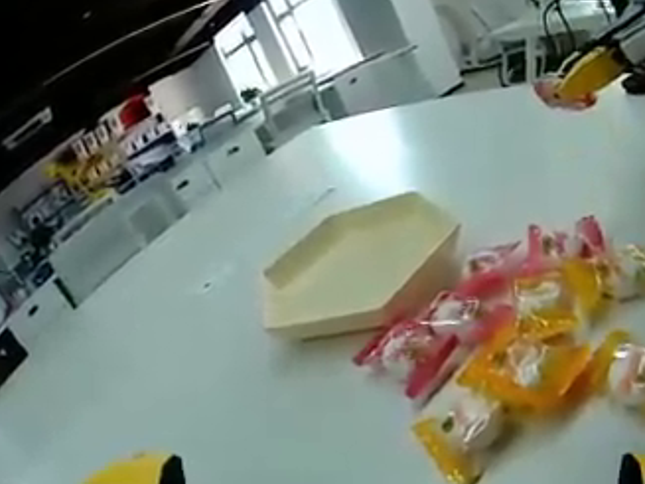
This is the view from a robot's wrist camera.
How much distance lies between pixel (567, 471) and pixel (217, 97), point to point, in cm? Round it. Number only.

639

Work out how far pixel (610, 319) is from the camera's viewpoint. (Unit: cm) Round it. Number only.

22

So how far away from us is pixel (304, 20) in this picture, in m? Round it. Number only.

4.95

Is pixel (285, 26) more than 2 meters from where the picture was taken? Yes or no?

yes

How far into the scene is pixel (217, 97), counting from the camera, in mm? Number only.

5882

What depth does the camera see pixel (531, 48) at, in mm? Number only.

1887

